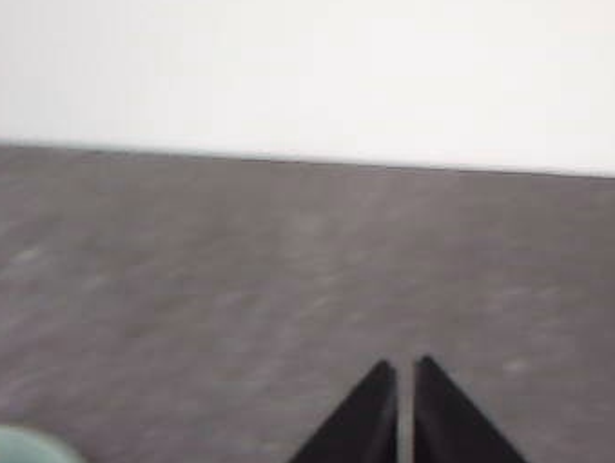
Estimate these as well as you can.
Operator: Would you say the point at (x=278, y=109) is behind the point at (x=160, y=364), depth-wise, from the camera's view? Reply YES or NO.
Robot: YES
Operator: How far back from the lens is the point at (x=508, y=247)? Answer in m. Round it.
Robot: 0.64
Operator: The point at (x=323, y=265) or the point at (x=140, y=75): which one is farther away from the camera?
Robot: point at (x=140, y=75)
